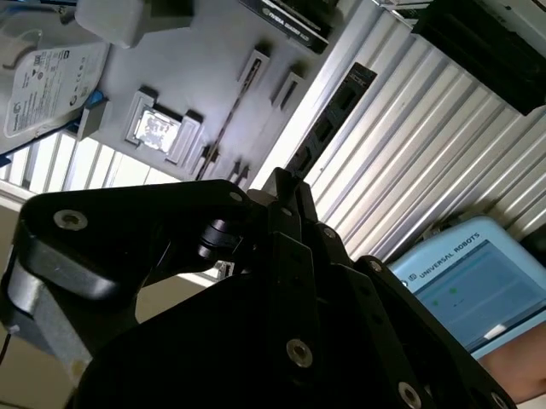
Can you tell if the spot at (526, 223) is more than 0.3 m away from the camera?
Yes.

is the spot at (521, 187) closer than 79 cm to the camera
Yes.

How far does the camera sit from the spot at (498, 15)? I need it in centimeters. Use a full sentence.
The range from the camera to the spot at (498, 15) is 15.3 cm.

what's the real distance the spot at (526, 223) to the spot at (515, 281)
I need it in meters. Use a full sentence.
Going straight from the spot at (526, 223) to the spot at (515, 281) covers 0.071 m.

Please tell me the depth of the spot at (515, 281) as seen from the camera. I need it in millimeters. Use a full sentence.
The estimated depth of the spot at (515, 281) from the camera is 405 mm.

